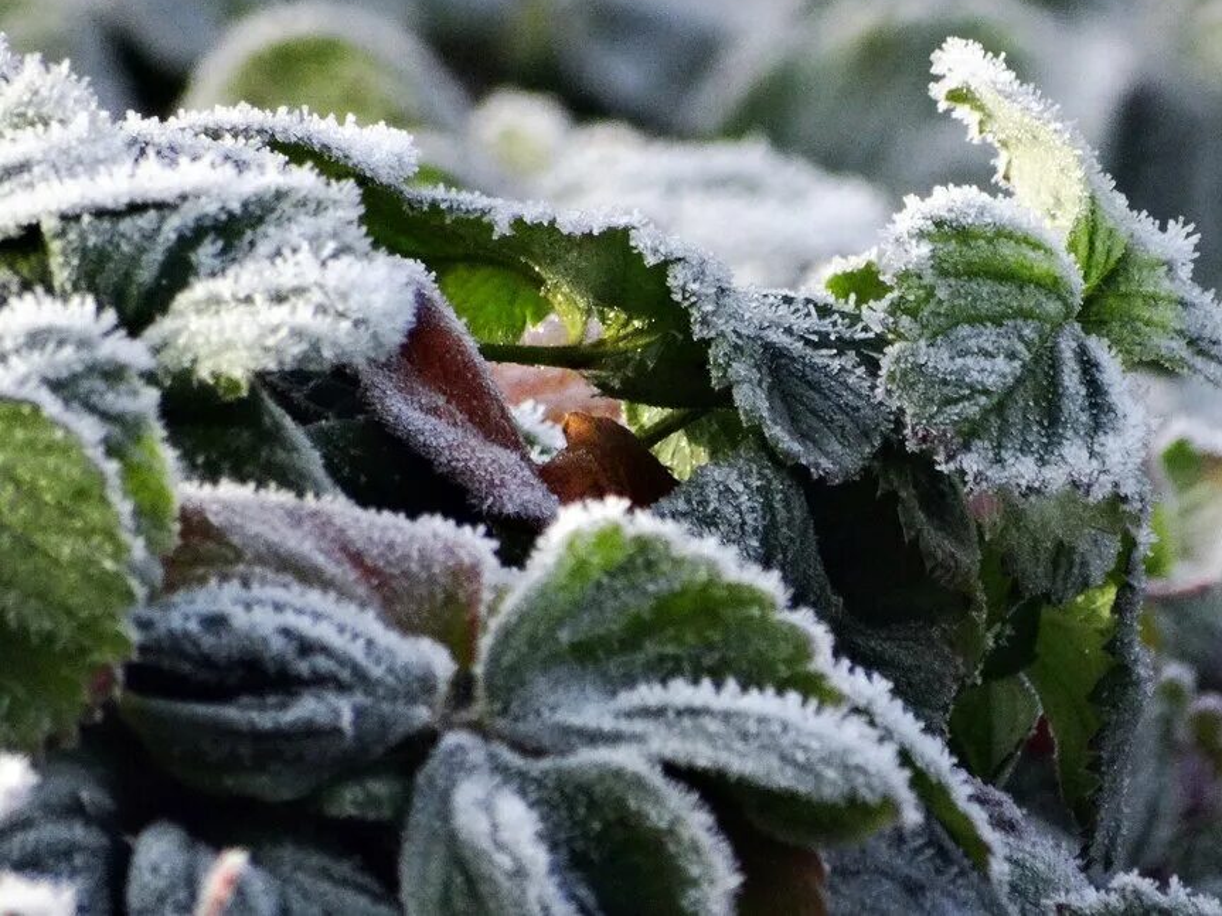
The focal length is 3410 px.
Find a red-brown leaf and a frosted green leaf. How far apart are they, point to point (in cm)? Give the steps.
Red-brown leaf: at (458, 416), depth ≈ 23.0 cm
Frosted green leaf: at (615, 296), depth ≈ 23.4 cm
Gap in the image plane ≈ 1.3 cm
Depth gap = 23.4 − 23.0 = 0.4 cm
Total distance = √(gap in the image plane² + depth gap²) = √(1.3² + 0.4²) = 1.4 cm
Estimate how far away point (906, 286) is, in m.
0.231
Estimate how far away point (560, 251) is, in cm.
23.4
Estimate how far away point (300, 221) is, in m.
0.214
